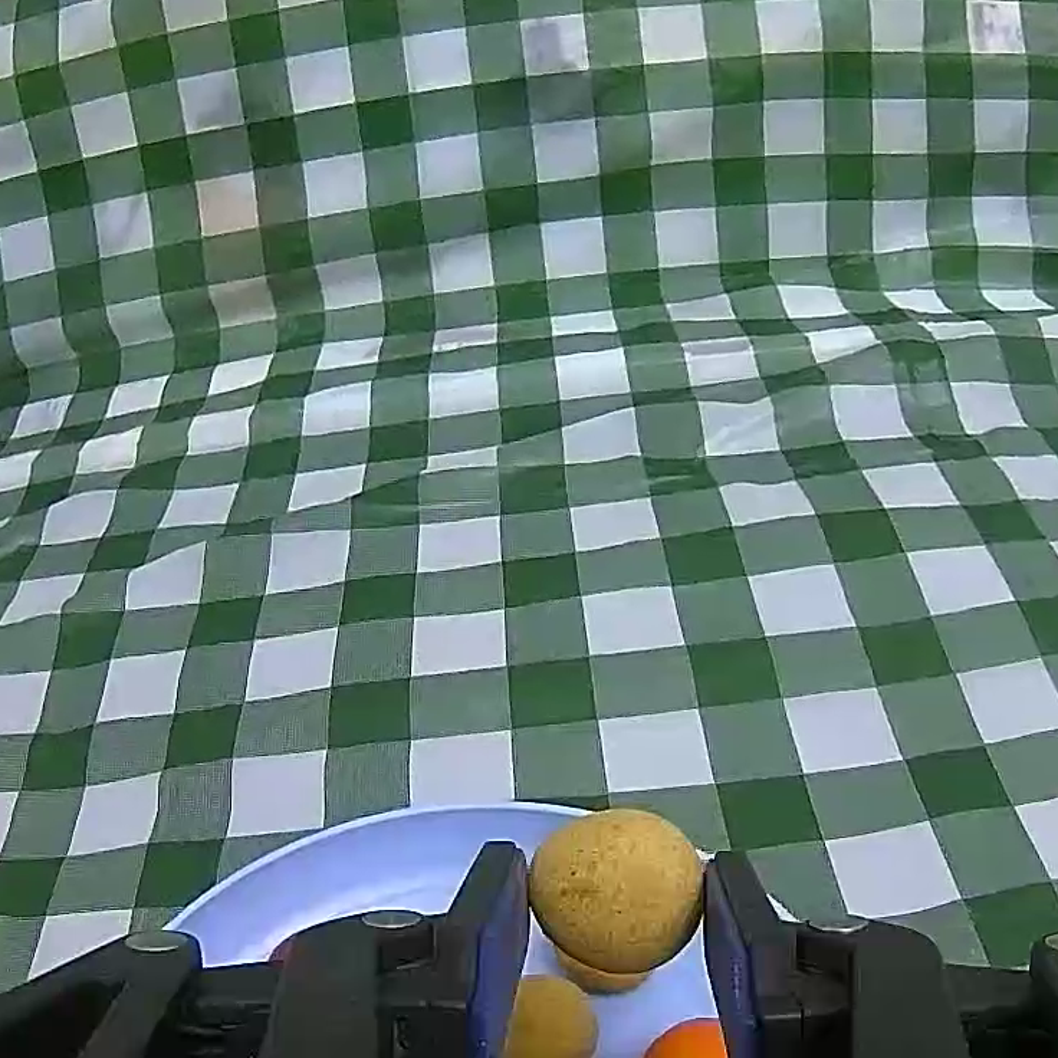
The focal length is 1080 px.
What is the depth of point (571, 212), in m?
0.548
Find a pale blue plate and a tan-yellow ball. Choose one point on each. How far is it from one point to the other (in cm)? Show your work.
Pale blue plate: at (391, 861), depth ≈ 29.0 cm
Tan-yellow ball: at (614, 880), depth ≈ 13.5 cm
Gap in the image plane ≈ 7.1 cm
Depth gap = 29.0 − 13.5 = 15.5 cm
Total distance = √(gap in the image plane² + depth gap²) = √(7.1² + 15.5²) = 17.0 cm
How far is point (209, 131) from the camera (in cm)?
50.1
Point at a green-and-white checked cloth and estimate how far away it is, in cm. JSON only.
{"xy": [854, 265], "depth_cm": 57.2}
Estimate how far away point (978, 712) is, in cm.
34.3
